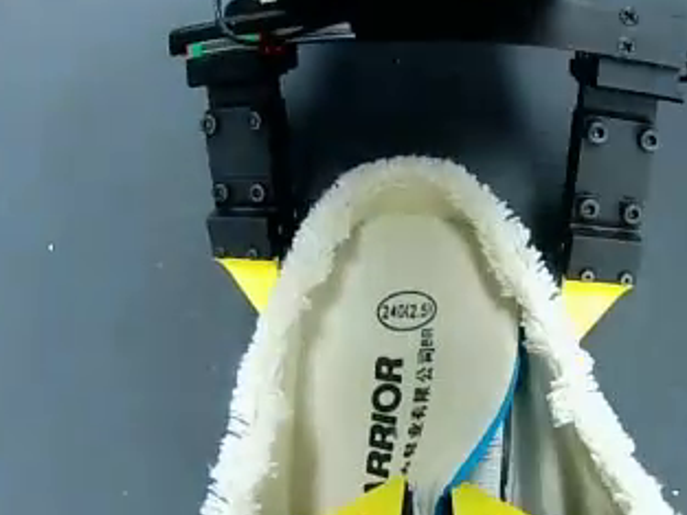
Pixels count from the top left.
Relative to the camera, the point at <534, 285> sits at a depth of 10.8 cm.
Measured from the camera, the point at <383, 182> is 12.3 cm away.
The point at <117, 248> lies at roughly 18.1 cm from the camera.
